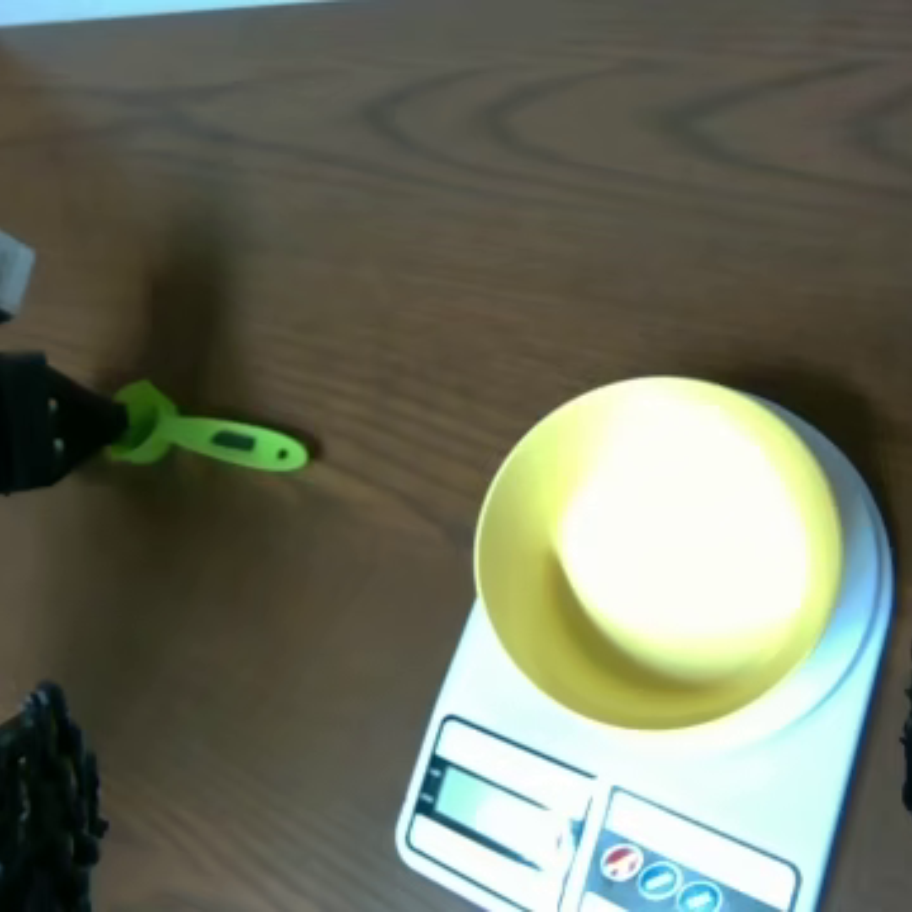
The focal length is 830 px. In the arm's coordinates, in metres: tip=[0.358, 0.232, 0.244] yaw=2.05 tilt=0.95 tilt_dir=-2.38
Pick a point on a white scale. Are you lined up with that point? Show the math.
White scale: at (573, 814)
Going straight down, the gripper lands at: (709, 833)
Error right in the image ≈ -0.049 m
Error up in the image ≈ 0.007 m
Image right, in the arm's axes = (cos(yaw), sin(yaw)) = (cos(2.05), sin(2.05)) = (-0.461, 0.887)
Image up, in the arm's axes = (-sin(yaw), cos(yaw)) = (-0.887, -0.461)
Move = error right × image right + error up × image up = -0.049 × (-0.461, 0.887) + 0.007 × (-0.887, -0.461) = (0.016, -0.047) m
New position = tip + move = (0.358, 0.232) + (0.016, -0.047) = (0.374, 0.185) m
Length of the move = √(0.016² + (-0.047)²) = 0.050 m
Lined up (within 0.02 m)? 0.050 ≥ 0.02, so no
